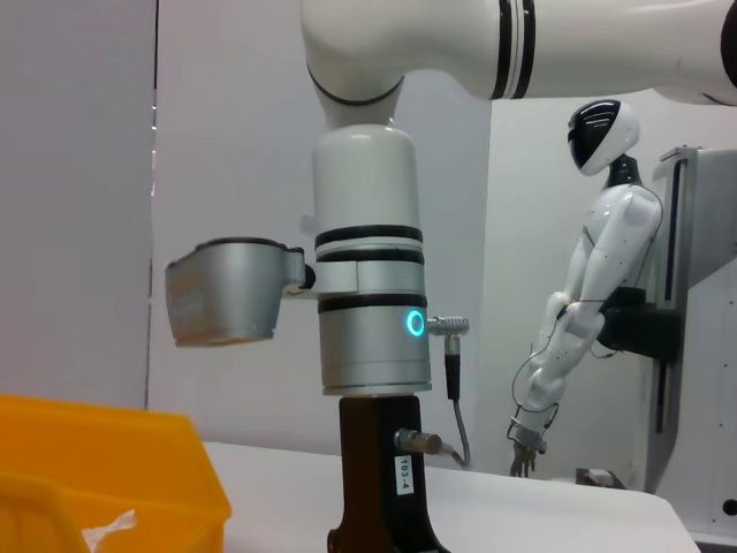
The estimated depth of pixel (704,462) from the camera is 6.2 ft.
A straight line from pixel (501,409) to pixel (296,521) would be 6.7 ft long.
Along the camera's viewing axis, pixel (728,189) is 6.1 ft out.
The camera sees pixel (689,400) at a depth of 6.2 ft.
The depth of pixel (296,521) is 2.0 ft.
